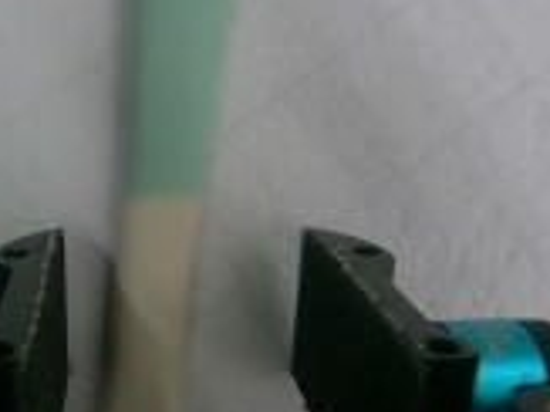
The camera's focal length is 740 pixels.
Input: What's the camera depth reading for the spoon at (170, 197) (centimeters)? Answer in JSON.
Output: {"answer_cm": 10.5}
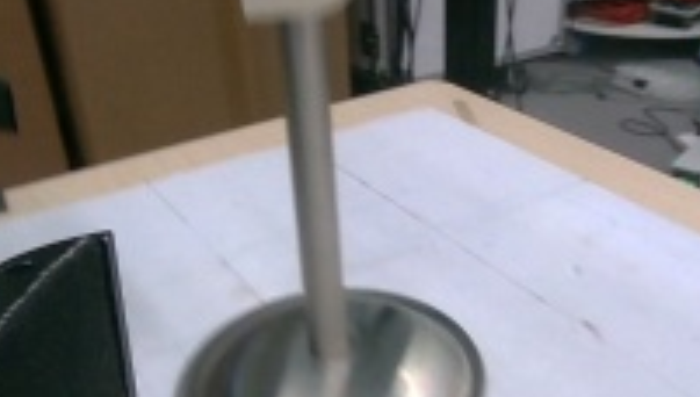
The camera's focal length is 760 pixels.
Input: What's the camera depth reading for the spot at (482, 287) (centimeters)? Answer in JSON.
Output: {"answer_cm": 42.8}
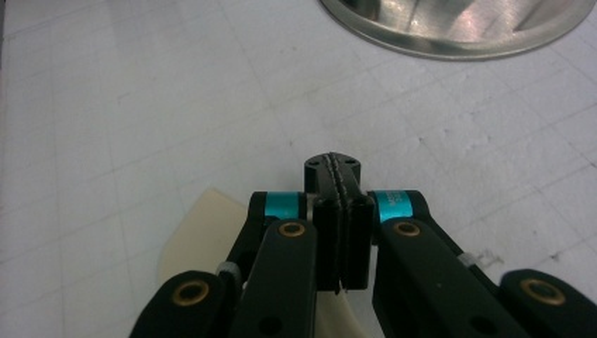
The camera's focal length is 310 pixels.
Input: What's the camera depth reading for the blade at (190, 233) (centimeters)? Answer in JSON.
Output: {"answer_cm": 10.7}
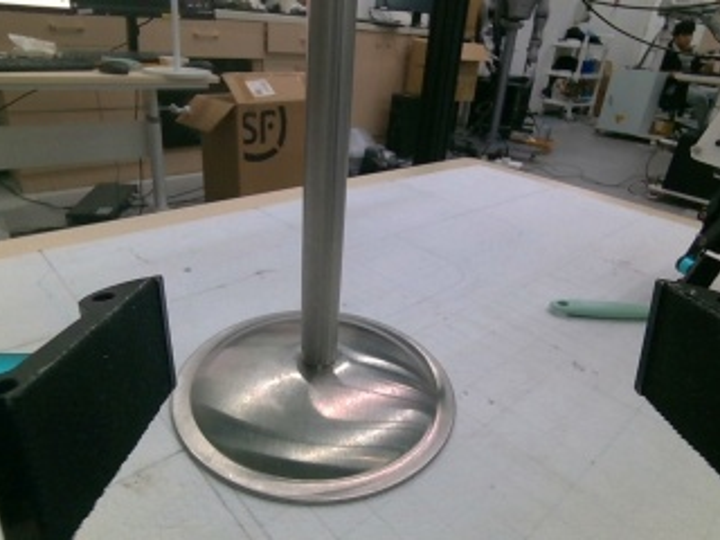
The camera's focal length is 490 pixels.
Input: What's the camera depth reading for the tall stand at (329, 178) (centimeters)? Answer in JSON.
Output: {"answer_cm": 21.6}
